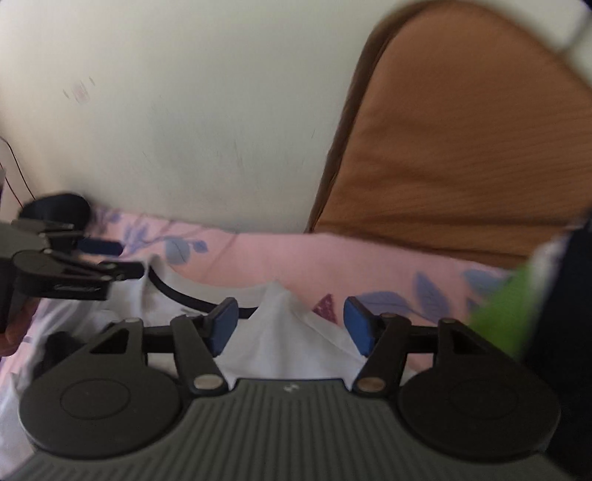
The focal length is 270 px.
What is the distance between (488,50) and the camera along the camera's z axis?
0.314 feet

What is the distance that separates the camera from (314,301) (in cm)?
18.3

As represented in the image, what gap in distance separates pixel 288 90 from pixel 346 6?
0.076m

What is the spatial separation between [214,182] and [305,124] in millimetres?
125

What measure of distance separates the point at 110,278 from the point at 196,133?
150 millimetres

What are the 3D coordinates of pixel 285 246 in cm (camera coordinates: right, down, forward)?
(-0.4, 0.6, 22.3)

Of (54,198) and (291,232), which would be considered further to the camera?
(54,198)

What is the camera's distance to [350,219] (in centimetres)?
22.2

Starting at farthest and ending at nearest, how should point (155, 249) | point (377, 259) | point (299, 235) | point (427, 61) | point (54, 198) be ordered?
point (54, 198) > point (155, 249) > point (299, 235) > point (377, 259) > point (427, 61)

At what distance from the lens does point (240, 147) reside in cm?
23.4

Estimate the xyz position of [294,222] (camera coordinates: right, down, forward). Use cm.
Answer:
(0.5, -1.6, 26.0)

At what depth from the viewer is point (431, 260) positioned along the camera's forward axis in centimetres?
17.6

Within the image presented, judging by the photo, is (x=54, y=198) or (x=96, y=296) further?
(x=54, y=198)

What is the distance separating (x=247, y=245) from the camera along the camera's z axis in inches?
9.49

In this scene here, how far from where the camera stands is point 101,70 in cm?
20.4

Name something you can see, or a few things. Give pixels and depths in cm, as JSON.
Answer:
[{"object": "brown padded headboard", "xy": [462, 155], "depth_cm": 14.8}]

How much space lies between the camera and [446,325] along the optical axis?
0.264 ft

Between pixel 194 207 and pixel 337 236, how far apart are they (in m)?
0.188
